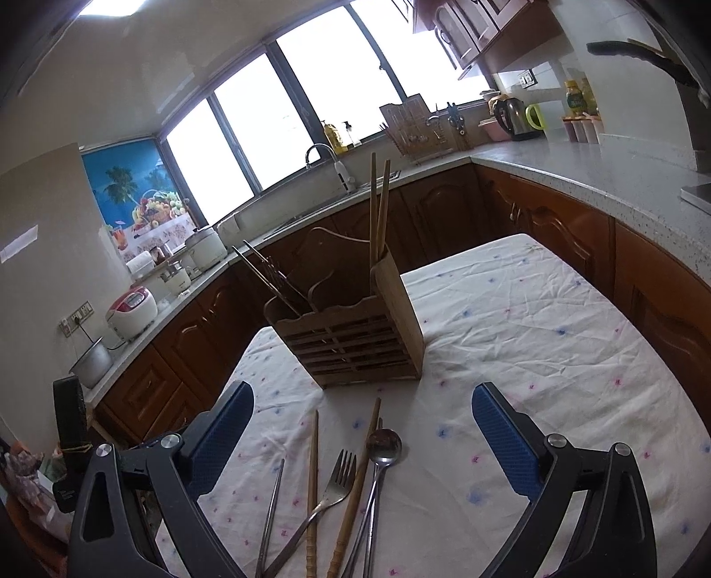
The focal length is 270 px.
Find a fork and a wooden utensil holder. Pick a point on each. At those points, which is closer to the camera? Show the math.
Fork: at (341, 480), depth ≈ 22.2 cm
Wooden utensil holder: at (371, 340), depth ≈ 28.1 cm
Compare the depths: 22.2 < 28.1
Closer: fork
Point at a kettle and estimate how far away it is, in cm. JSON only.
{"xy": [509, 111], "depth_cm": 92.0}
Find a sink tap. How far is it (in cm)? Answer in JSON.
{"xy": [349, 183], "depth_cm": 155.1}
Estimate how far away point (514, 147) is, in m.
0.812
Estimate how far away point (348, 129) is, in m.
1.498
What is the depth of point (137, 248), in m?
1.470
